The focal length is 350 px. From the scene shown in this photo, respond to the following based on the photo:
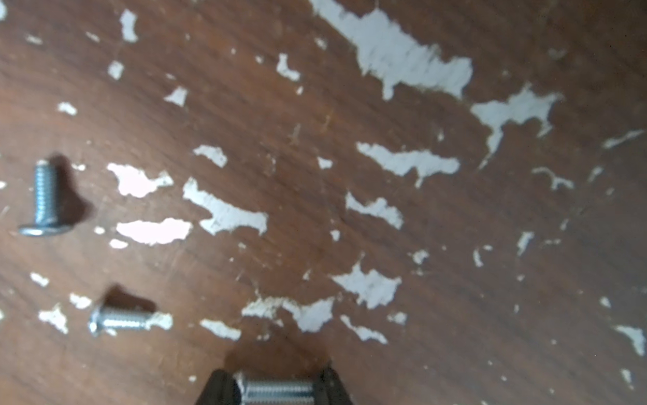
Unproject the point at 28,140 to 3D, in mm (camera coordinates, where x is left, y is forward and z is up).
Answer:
(71, 73, 14)

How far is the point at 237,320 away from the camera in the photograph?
0.302 ft

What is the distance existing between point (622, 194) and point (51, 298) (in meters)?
0.15

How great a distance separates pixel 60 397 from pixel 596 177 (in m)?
0.15

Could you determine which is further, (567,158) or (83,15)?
(567,158)

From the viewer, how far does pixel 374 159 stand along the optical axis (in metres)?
0.09

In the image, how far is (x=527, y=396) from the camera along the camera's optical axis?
0.11 meters

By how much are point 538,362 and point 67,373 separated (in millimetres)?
131

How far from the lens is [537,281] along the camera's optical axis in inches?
3.92

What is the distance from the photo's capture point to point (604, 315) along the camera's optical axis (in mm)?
104

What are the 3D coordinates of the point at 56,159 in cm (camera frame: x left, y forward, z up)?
(6.5, 7.5, 1.0)

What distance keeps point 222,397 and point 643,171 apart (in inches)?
4.40

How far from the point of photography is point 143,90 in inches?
2.92

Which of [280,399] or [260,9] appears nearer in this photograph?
[260,9]

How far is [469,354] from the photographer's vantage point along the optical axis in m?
0.10

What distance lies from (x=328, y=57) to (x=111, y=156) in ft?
0.18

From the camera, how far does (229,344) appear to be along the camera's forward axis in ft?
0.31

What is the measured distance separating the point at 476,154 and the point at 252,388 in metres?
0.08

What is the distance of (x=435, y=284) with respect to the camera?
9.6 centimetres

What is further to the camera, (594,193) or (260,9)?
(594,193)

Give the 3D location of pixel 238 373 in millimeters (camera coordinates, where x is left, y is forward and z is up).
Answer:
(24, 96, -45)
